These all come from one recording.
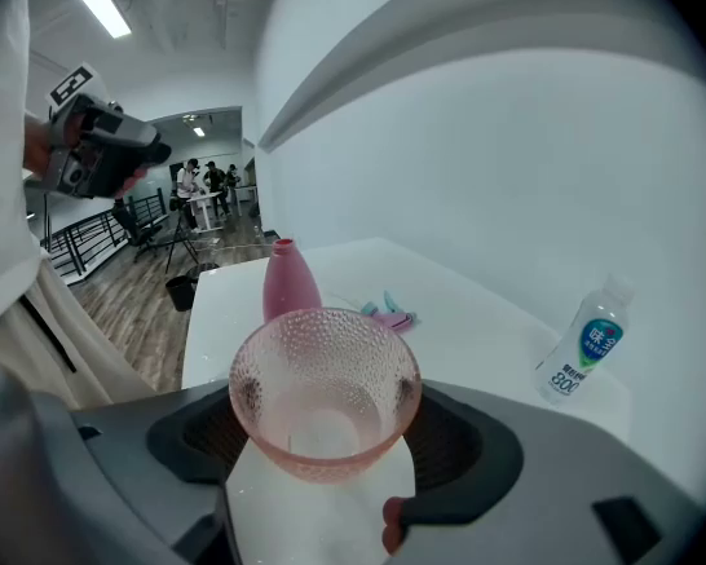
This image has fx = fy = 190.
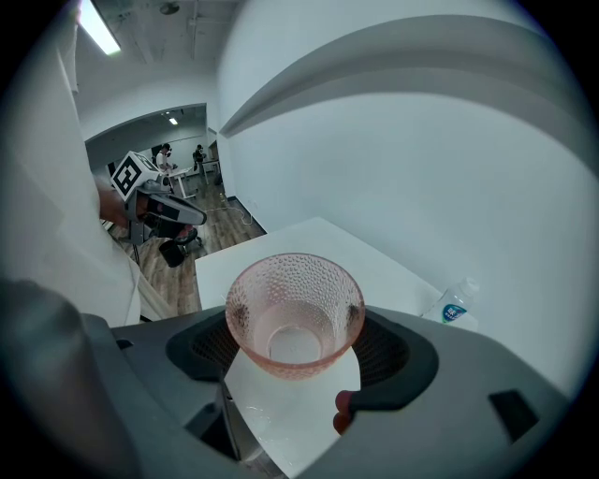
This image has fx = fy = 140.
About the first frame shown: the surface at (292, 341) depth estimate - 3.6 inches
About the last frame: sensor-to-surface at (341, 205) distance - 25.2 inches
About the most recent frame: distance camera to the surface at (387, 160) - 15.7 inches
